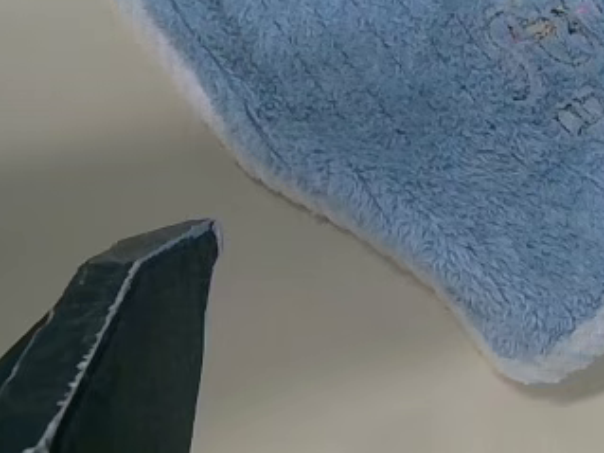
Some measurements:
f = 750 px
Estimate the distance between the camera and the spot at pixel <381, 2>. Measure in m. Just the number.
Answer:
0.204
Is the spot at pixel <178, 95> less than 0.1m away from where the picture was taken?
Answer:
Nope.
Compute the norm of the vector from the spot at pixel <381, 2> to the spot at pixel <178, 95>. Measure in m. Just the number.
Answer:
0.061
